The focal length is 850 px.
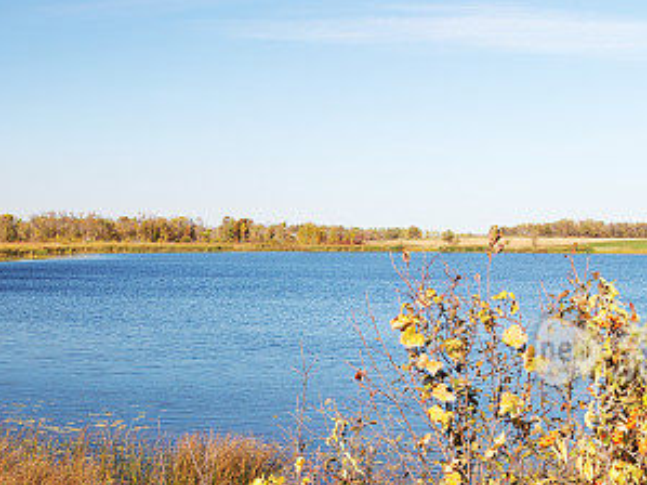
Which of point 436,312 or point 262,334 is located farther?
point 262,334

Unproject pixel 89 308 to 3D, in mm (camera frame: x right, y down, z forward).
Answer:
(-10415, 2918, 36967)

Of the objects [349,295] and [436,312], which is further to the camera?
[349,295]

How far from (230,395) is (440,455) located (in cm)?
1456

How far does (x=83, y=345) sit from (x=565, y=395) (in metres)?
22.5

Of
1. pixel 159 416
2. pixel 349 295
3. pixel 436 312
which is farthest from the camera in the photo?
pixel 349 295

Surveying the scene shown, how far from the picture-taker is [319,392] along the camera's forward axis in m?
17.9

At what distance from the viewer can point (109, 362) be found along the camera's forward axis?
69.9 feet

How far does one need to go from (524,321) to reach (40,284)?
176 feet

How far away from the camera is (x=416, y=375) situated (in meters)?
3.30

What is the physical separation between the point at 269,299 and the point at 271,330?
1487cm

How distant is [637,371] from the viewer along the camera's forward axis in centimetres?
341

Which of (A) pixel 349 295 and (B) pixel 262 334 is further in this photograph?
(A) pixel 349 295

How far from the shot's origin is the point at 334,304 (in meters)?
42.5

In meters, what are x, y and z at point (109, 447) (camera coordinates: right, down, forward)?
(-2.99, 2.87, 11.47)

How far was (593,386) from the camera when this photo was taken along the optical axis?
345 centimetres

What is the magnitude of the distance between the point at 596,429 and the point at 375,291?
49476 mm

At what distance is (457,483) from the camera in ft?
10.5

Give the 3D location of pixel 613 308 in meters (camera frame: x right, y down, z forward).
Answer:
(1.01, 0.26, 3.35)

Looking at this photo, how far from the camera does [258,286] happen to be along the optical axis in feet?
185

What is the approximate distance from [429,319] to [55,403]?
13.8 meters

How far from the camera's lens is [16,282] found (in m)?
55.3

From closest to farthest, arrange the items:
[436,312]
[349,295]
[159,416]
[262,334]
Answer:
[436,312]
[159,416]
[262,334]
[349,295]
